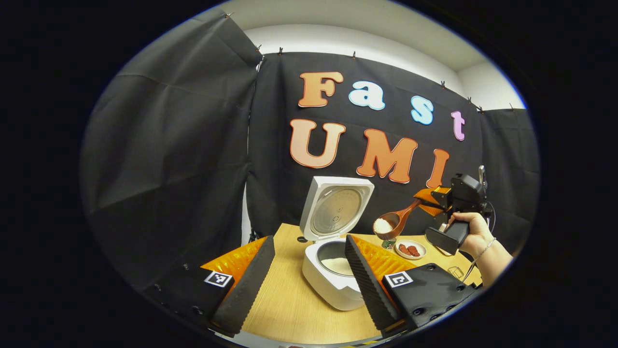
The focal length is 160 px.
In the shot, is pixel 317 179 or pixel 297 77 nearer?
pixel 317 179

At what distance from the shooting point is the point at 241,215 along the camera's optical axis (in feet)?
3.243

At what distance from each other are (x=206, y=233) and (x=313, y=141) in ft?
2.674

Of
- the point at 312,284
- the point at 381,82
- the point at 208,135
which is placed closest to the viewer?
the point at 312,284

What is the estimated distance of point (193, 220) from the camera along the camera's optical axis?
51.2 cm

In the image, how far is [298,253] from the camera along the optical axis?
598 mm

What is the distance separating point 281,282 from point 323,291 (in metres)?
0.169

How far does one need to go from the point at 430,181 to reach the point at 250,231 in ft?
4.451

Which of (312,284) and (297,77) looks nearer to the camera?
(312,284)

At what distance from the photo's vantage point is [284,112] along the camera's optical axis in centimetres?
88.7

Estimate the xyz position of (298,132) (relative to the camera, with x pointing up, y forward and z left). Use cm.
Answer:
(29.0, 87.8, 6.1)

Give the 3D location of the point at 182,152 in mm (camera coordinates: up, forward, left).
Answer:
(101, 434, 477)

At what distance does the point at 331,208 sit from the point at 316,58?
108.5 centimetres

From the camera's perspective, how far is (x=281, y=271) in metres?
0.465

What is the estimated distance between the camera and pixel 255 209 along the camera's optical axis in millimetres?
1005

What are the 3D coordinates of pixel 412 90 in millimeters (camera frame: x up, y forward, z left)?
(659, 717, -708)

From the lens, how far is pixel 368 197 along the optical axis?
491mm

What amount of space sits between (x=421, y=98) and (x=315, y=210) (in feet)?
3.561

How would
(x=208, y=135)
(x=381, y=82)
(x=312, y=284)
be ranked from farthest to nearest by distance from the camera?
1. (x=381, y=82)
2. (x=208, y=135)
3. (x=312, y=284)

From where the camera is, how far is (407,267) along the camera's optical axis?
74 millimetres

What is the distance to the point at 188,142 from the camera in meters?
0.455

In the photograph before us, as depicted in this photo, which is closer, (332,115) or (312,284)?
(312,284)

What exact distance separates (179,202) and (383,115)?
44.95 inches
